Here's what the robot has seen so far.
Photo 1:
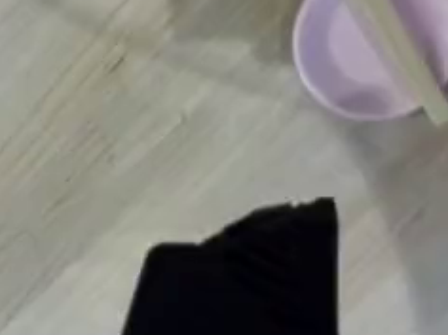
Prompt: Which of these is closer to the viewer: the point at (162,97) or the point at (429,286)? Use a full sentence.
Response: Of the point at (162,97) and the point at (429,286), the shallower in depth is the point at (162,97).

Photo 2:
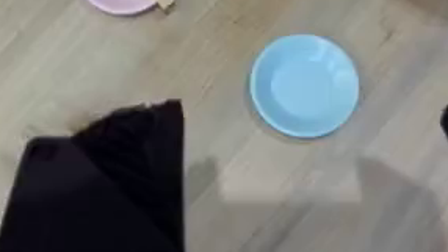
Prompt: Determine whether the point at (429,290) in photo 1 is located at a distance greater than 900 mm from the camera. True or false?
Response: False.

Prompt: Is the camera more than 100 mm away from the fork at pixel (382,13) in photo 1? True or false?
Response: True.

